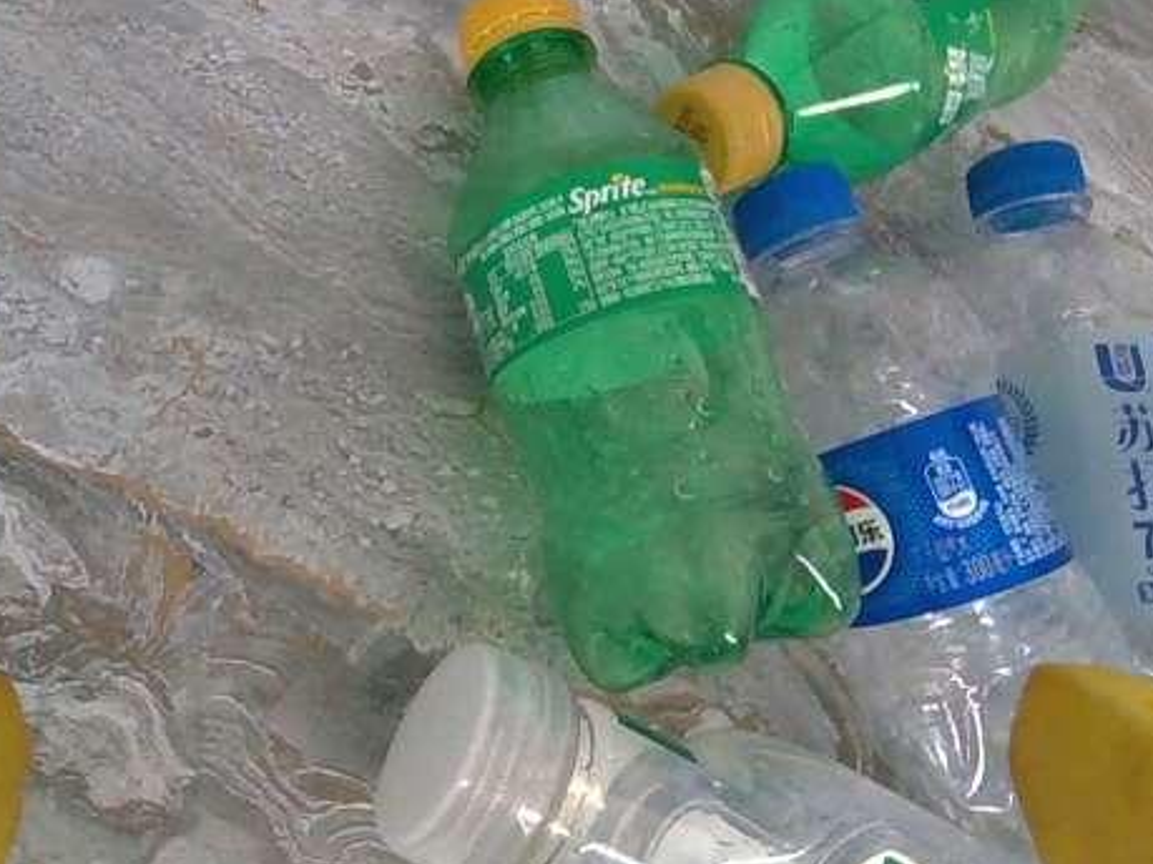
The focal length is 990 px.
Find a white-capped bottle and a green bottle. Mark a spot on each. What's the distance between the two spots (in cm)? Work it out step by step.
White-capped bottle: pixel (689, 845), depth ≈ 17.6 cm
Green bottle: pixel (626, 405), depth ≈ 18.8 cm
Gap across the image ≈ 7.9 cm
Depth gap = 18.8 - 17.6 = 1.2 cm
Distance = √(gap across the image² + depth gap²) = √(7.9² + 1.2²) = 8.0 cm
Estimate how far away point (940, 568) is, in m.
0.218
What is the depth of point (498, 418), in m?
0.235
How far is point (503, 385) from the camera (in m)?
0.206
